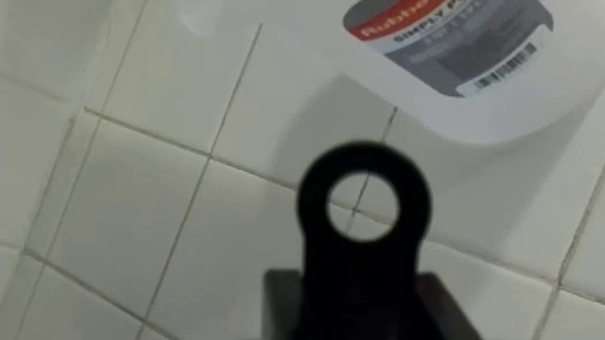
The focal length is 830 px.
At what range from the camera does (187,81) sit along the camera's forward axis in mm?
548

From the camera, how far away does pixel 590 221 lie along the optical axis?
1.257 ft

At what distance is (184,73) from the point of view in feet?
1.812

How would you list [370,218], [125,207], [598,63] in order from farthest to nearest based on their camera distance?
[125,207]
[370,218]
[598,63]

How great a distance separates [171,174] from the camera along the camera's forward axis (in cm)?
53.3

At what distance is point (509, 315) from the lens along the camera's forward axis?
1.279 feet

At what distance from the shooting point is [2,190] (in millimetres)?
570

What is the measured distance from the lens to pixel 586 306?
374mm

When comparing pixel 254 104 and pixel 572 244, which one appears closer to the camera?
pixel 572 244

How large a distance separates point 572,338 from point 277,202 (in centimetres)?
17.9

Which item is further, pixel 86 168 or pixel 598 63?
pixel 86 168

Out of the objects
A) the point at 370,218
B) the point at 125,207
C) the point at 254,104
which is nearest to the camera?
the point at 370,218

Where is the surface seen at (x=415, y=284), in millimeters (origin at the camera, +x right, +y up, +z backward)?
(22, -22, -163)

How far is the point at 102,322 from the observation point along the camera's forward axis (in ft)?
1.748

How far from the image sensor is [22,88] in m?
0.562

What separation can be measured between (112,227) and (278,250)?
14.1cm

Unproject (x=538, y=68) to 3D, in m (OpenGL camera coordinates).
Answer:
(0.093, 0.040, -0.349)

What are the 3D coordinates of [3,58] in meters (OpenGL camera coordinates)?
(-0.201, 0.076, -0.544)

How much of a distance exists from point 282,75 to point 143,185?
4.79 inches

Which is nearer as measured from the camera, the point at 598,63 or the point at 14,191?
the point at 598,63

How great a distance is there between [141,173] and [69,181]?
0.073 m

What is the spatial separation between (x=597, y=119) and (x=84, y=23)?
0.359 meters

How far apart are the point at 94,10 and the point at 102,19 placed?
0.033 feet
